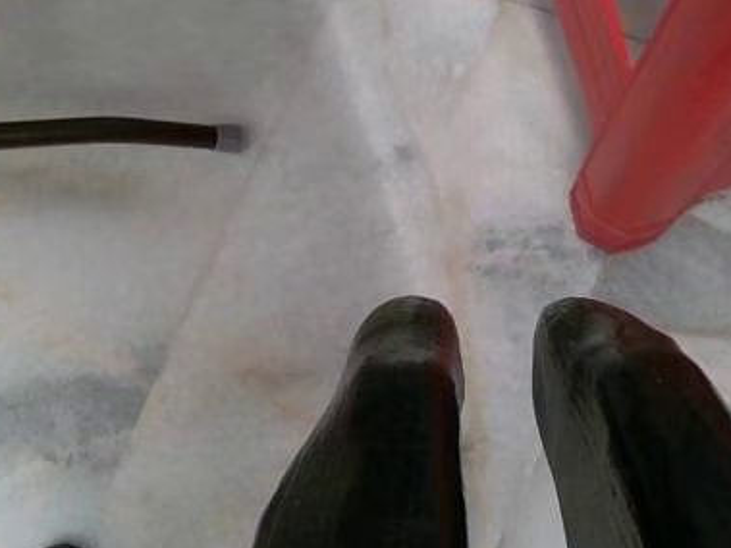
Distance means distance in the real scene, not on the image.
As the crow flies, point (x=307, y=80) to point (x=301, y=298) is 20.8 cm.
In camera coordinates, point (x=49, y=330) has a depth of 71.1 cm.
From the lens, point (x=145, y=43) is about 76.2 cm away.
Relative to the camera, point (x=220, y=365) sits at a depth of 68.8 cm.
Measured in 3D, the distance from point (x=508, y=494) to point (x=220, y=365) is 27.0 cm.
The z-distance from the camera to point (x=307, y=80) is 73.3 cm.
